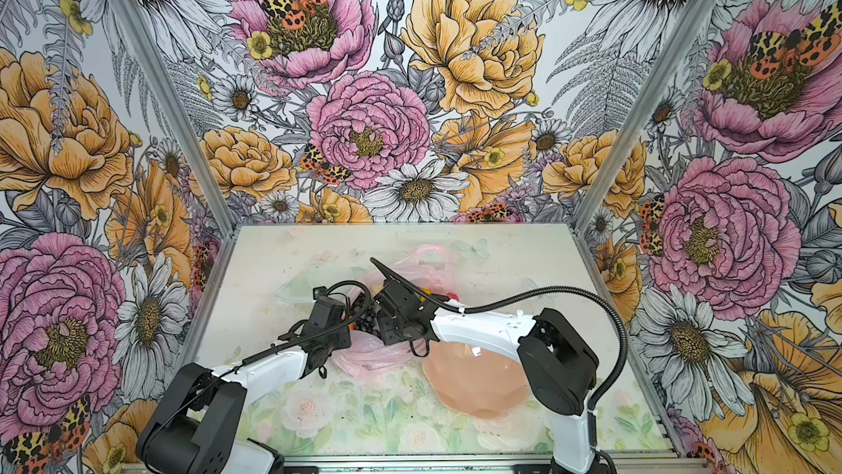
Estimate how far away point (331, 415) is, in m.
0.849
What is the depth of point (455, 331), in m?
0.630
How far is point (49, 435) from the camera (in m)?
0.611
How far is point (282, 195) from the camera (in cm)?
118.4
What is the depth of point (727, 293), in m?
0.737
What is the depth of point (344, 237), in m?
1.211
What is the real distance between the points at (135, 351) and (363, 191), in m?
0.733
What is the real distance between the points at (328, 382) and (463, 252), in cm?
57.1
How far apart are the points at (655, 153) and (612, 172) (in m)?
0.170
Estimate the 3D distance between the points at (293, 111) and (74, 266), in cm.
59.6
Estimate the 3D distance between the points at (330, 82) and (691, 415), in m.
1.144
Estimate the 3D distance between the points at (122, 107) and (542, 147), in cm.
104.3
